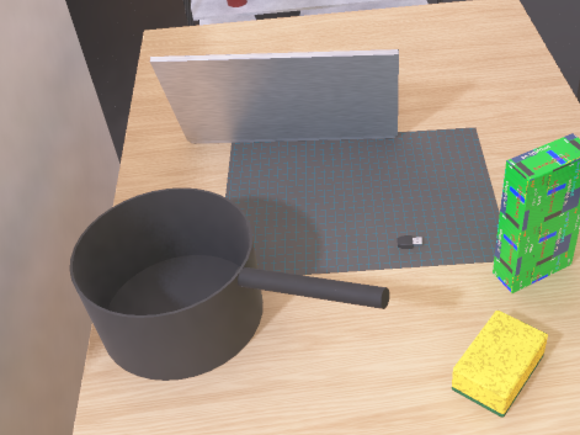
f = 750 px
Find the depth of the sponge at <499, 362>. 778 millimetres.
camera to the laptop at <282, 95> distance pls 1048 millimetres.
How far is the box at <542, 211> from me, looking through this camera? 814 millimetres.
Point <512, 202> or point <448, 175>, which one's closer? Point <512, 202>.
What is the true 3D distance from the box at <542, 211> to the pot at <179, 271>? 458 millimetres.
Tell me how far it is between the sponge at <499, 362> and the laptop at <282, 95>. 482 millimetres.
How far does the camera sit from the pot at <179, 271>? 975 millimetres.
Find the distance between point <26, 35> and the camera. 1200 millimetres.
